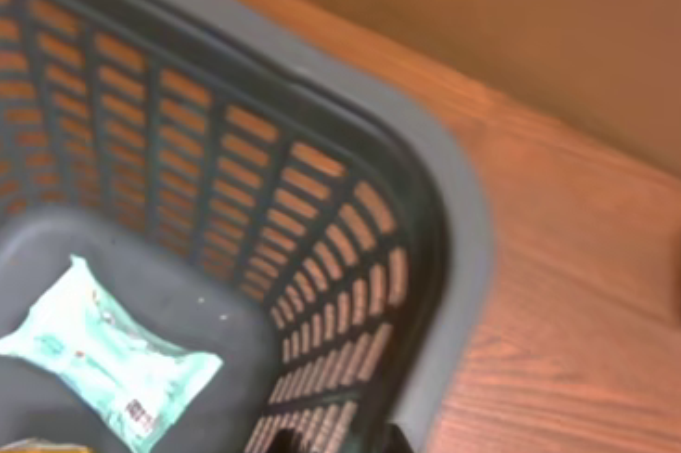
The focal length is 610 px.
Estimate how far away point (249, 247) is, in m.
0.386
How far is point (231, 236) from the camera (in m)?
0.386
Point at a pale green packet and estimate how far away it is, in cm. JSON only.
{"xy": [134, 375], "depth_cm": 40.2}
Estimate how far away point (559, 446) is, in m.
0.511
